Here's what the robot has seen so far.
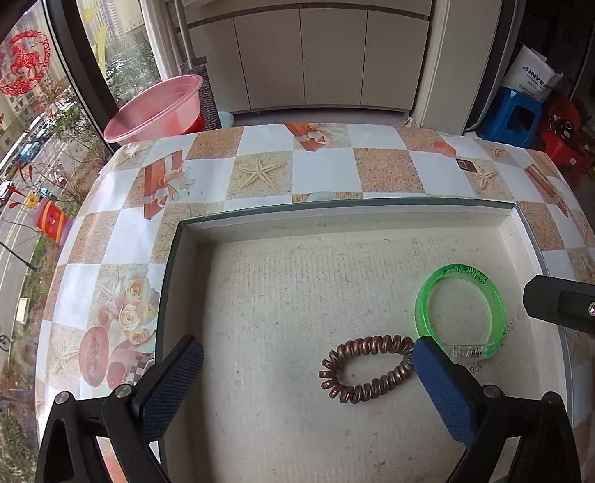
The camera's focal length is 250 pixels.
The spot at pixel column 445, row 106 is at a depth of 96.7 cm.
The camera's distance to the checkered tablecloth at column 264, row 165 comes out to 25.2 cm.
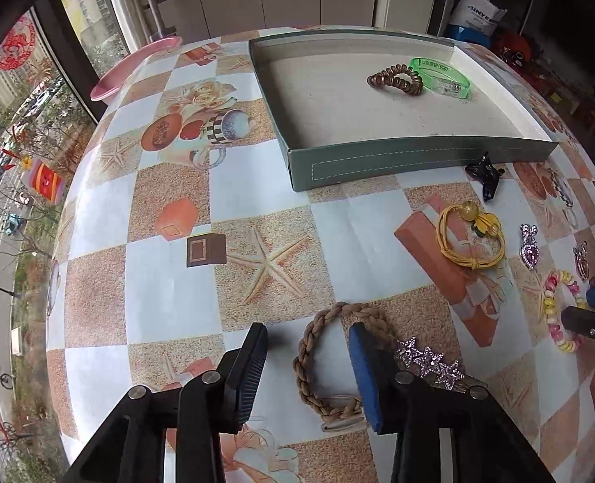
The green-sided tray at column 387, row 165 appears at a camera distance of 15.1 cm.
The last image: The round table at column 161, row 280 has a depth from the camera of 13.4 cm.
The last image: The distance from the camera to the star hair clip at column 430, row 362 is 11.0 cm.
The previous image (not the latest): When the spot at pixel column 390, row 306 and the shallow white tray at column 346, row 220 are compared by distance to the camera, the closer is the spot at pixel column 390, row 306.
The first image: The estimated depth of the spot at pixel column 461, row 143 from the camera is 26.6 cm.
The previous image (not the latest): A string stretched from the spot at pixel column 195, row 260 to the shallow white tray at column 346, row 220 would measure 12.1 cm.
